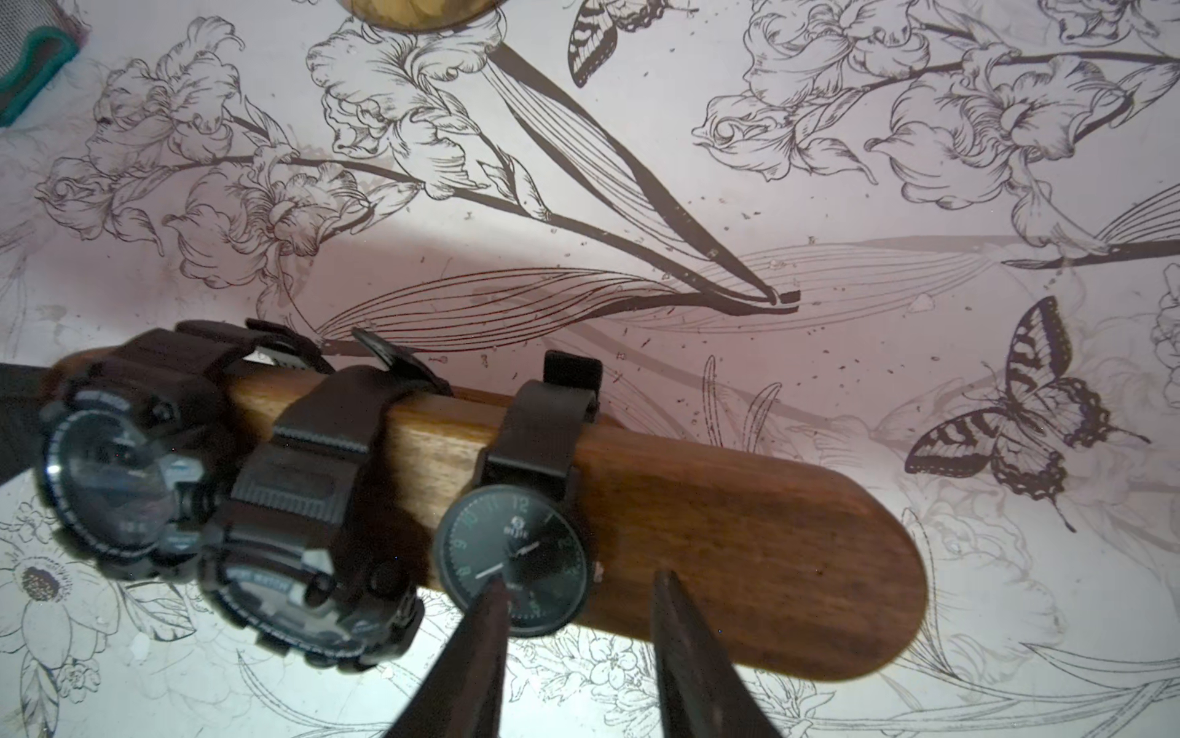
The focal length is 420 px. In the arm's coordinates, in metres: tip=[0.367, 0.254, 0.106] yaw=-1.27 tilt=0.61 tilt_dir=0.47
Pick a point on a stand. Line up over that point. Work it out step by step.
Stand: pixel (734, 544)
Where the gripper would land: (582, 597)
Error right in the picture ≈ 0.036 m
Error up in the picture ≈ 0.010 m
Picture right, in the arm's axes = (cos(yaw), sin(yaw)) = (cos(-1.27), sin(-1.27)) = (0.296, -0.955)
Picture up, in the arm's axes = (-sin(yaw), cos(yaw)) = (0.955, 0.296)
Move = error right × picture right + error up × picture up = 0.036 × (0.296, -0.955) + 0.010 × (0.955, 0.296) = (0.020, -0.031) m
Goal = tip + move = (0.367, 0.254) + (0.020, -0.031) = (0.387, 0.223) m
Length of the move = √(0.020² + (-0.031)²) = 0.037 m
Already lined up (within 0.02 m)? 0.037 ≥ 0.02, so no
